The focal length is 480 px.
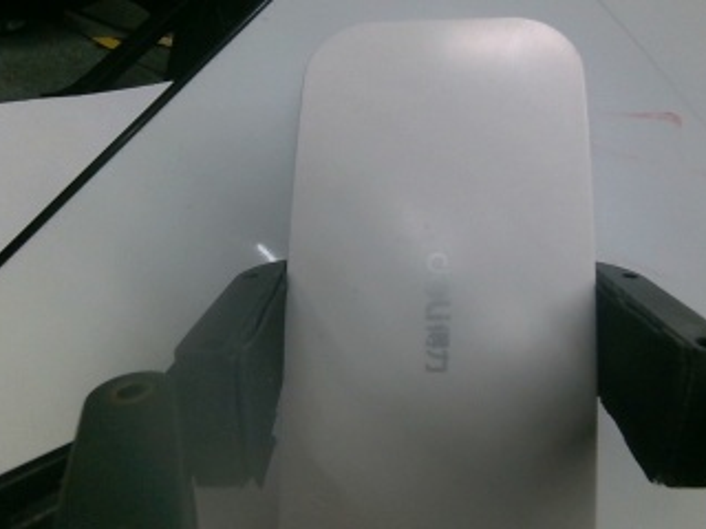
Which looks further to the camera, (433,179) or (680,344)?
(433,179)

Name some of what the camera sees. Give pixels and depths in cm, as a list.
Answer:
- eraser [442, 274]: 8.8 cm

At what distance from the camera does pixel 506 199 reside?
8.9 centimetres

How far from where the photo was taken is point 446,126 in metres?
0.09

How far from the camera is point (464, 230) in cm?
8.9

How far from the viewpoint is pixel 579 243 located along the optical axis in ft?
0.29

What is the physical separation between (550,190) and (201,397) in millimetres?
71

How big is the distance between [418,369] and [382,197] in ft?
0.11

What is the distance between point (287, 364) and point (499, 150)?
5.8cm

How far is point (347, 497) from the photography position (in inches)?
3.43

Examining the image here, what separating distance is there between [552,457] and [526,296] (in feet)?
0.10

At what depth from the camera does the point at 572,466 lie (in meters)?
0.08

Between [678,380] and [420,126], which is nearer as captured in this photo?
[678,380]

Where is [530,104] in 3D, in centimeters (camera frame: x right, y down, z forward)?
(3.5, -3.2, 9.2)

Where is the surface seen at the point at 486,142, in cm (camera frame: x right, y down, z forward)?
(2.6, -2.4, 9.2)

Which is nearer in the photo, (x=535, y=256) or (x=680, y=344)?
(x=680, y=344)

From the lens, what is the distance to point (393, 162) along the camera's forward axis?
0.305 feet

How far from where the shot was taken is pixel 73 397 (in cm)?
23.1
